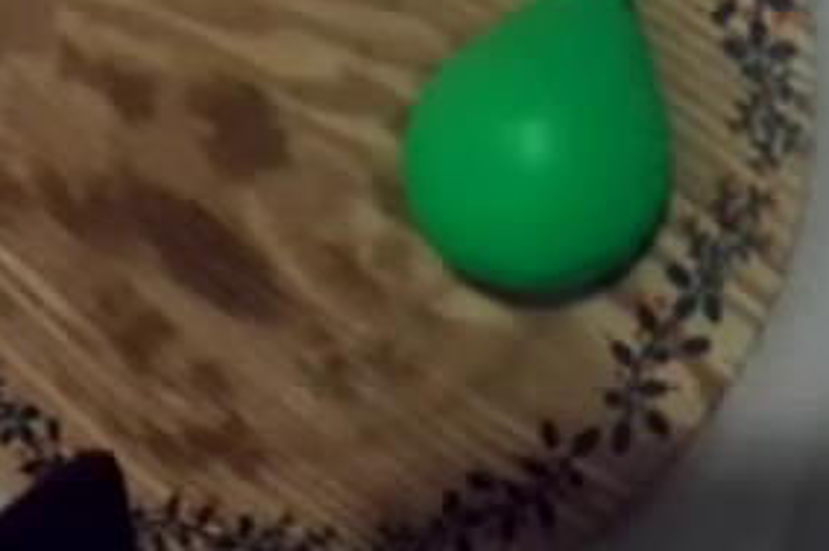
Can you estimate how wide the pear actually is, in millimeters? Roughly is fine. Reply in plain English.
It measures about 68 mm.
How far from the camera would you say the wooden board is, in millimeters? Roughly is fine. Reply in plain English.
It's roughly 367 mm from the lens.
